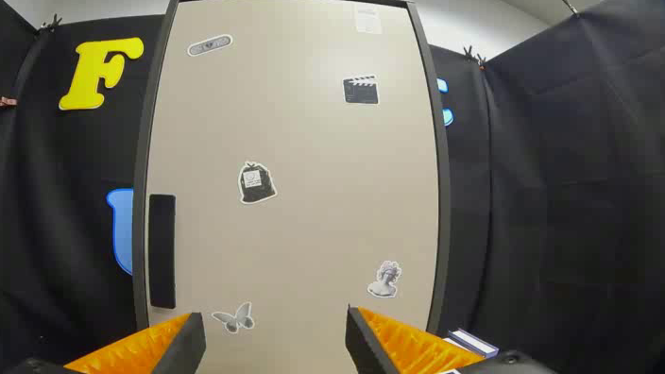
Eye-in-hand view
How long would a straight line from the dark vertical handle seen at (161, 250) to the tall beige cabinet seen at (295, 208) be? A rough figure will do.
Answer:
approx 7 inches
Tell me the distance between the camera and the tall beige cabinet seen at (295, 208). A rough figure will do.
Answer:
The tall beige cabinet seen at (295, 208) sits about 13 inches away.
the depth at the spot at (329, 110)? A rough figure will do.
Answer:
Its depth is about 14 inches.
